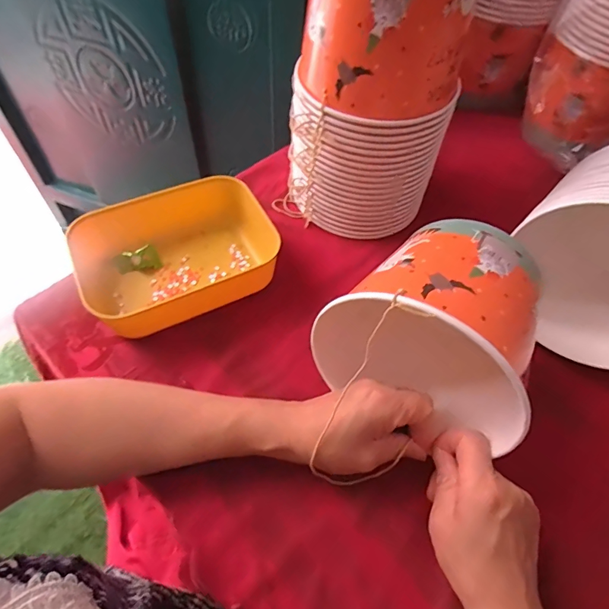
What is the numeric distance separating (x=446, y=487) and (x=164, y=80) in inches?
28.65

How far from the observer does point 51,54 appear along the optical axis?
0.76m

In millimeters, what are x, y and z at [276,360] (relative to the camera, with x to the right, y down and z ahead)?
(-28, 55, 414)

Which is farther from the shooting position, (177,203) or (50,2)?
(50,2)

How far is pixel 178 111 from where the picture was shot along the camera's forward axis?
746 millimetres

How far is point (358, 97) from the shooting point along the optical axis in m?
0.37

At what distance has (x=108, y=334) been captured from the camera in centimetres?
42.5

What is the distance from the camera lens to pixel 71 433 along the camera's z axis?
0.30m

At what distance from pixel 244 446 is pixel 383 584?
14.4cm

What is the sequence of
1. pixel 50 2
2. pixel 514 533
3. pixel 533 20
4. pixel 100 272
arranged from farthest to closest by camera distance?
pixel 50 2
pixel 533 20
pixel 100 272
pixel 514 533

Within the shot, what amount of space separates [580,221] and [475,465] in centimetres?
34.5

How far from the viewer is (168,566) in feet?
1.59

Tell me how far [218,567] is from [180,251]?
1.030 ft

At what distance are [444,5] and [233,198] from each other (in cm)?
27.2

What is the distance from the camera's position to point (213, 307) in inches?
17.03

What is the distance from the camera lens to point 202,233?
495 mm

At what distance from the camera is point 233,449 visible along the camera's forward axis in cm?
32.4

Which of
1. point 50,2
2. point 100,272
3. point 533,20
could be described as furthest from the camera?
point 50,2

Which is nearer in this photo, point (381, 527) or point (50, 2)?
point (381, 527)

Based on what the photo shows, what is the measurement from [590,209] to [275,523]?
1.531 feet

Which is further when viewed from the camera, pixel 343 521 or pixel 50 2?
pixel 50 2

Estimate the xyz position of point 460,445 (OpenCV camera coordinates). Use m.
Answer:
(0.117, 0.106, 0.315)

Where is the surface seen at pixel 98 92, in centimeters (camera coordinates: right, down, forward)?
(-38.3, -39.4, 78.2)
